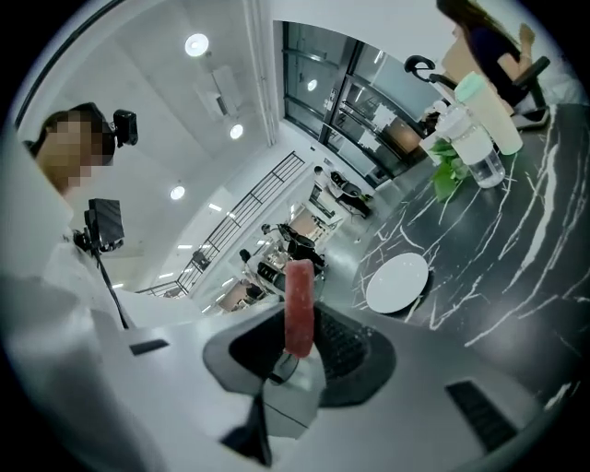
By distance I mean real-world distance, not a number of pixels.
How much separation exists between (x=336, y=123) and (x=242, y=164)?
3.957m

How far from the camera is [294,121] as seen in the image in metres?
4.231

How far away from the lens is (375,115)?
93.07 inches

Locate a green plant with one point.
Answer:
[449, 173]

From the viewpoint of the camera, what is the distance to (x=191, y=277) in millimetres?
4726

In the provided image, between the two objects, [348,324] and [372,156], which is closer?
[348,324]

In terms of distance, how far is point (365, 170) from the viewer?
4.119 metres

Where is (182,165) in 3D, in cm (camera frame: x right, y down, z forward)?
(-364.0, -215.7, 332.0)

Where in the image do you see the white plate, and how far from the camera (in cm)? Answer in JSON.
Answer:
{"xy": [398, 282], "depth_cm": 25.5}

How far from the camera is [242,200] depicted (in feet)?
16.330

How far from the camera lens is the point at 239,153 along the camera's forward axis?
4.712 m

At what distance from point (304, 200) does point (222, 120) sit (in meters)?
4.030

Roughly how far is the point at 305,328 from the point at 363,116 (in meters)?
4.159

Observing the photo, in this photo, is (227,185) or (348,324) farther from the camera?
(227,185)

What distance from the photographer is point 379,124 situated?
8.199ft

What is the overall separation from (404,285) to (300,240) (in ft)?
9.489

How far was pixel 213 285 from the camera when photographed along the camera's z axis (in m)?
4.603

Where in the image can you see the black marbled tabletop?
[516,268]

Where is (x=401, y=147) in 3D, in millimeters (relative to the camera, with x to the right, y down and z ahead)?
(2458, -2100, 2558)
